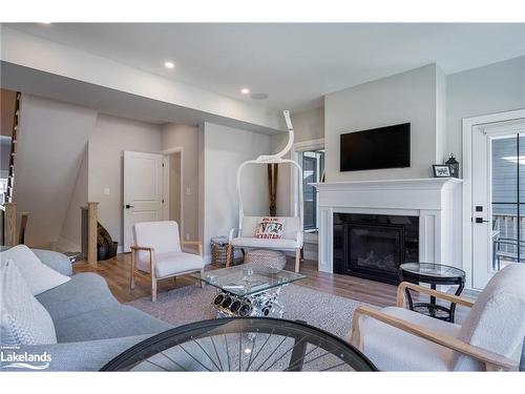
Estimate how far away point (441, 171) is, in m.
3.205
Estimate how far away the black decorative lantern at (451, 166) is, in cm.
333.6
